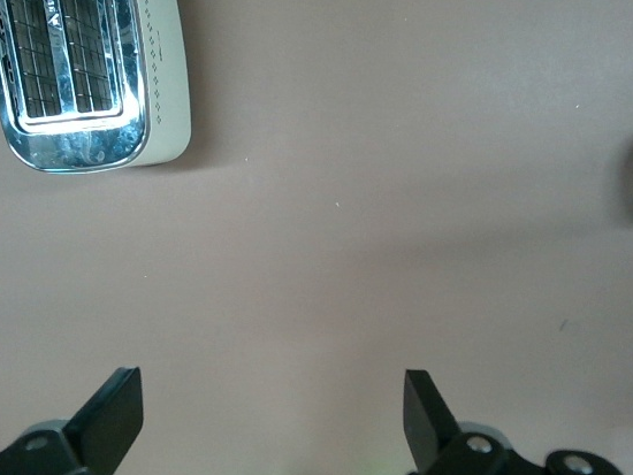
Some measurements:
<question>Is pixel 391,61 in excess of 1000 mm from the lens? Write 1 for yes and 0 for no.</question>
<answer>0</answer>
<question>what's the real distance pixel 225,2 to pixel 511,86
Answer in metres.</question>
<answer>About 0.388 m, straight-line.</answer>
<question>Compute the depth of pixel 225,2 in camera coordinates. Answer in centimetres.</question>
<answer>Depth: 56.5 cm.</answer>
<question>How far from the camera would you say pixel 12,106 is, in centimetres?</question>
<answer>Looks like 42.7 cm.</answer>
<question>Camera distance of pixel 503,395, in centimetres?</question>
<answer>Around 67.0 cm.</answer>
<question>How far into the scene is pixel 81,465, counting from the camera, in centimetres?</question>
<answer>Close to 10.8 cm.</answer>
